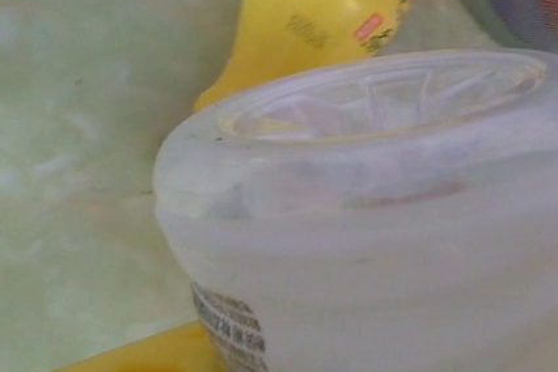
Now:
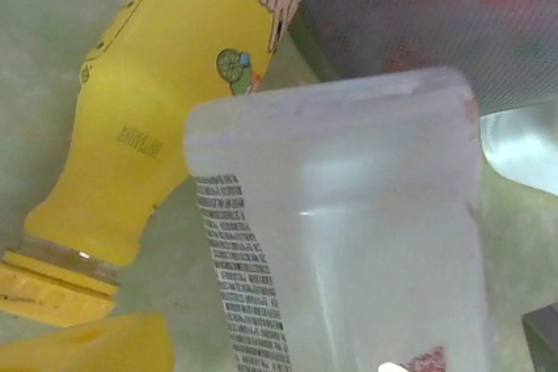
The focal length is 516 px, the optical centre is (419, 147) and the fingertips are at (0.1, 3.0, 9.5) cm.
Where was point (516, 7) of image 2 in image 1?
out of view
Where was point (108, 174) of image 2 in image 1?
[275, 63]
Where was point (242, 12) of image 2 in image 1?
out of view
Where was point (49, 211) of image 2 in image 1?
[217, 93]
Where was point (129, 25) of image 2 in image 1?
out of view
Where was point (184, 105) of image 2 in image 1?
out of view
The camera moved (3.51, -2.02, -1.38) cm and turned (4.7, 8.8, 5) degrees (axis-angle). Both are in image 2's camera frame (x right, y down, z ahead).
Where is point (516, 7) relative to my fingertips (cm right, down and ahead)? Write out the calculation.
In image 1: out of view, so can't triangulate
Depth ~ 24.4 cm
Right of the camera = (x - centre x) * depth / focal length = (516 - 419) * 24.4 / 516 = 4.6 cm
Down from the camera = (y - centre y) * depth / focal length = (7 - 147) * 24.4 / 516 = -6.6 cm
Offset = (right, down, depth) - fingertips = (4.6, -6.6, 24.4) - (0.1, 3.0, 9.5) = (4.5, -9.6, 14.9) cm
Between the fingers? no
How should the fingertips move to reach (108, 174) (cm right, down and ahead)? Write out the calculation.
In image 1: (275, 63)
Lens distortion: small
Corrected for the turn = (275, 63) rotated by (-4.7, -8.8, -5) degrees = (181, 119)
Disparity in x = 181 - 108 = 73 px
Pixels from centre = 181 - 419 = -238 px
Depth = (focal length * move right - pixels from centre * move ahead) / disparity = (516 * 3.51 - (-238) * (-1.38)) / 73 = (1811.16 - 328.44) / 73 = 1482.72 / 73 = 20.3 cm
Right of the camera ~ -12.4 cm
Down from the camera ~ 1.1 cm
Offset = (right, down, depth) - fingertips = (-12.4, 1.1, 20.3) - (0.1, 3.0, 9.5) = (-12.5, -1.9, 10.8) cm
Between the fingers? no
